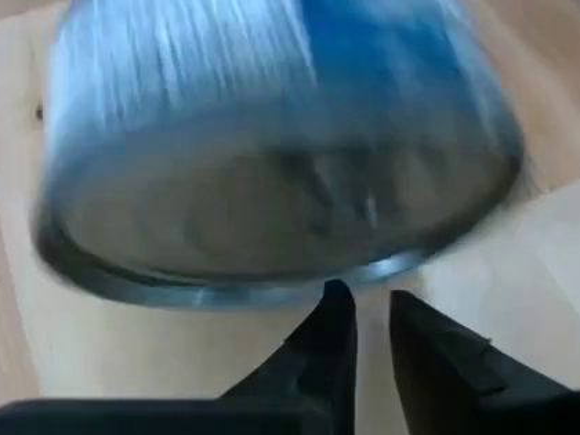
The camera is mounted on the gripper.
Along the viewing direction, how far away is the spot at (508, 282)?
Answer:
Around 0.123 m.
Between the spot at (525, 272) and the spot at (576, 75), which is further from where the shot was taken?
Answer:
The spot at (576, 75).
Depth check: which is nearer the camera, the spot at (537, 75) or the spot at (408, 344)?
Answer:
The spot at (408, 344).
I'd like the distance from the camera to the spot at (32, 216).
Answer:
Around 0.145 m.
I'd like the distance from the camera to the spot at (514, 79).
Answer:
Around 0.155 m.
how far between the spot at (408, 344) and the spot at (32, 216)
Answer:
Around 0.121 m.
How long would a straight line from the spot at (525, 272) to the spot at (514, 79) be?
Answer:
Around 0.074 m.
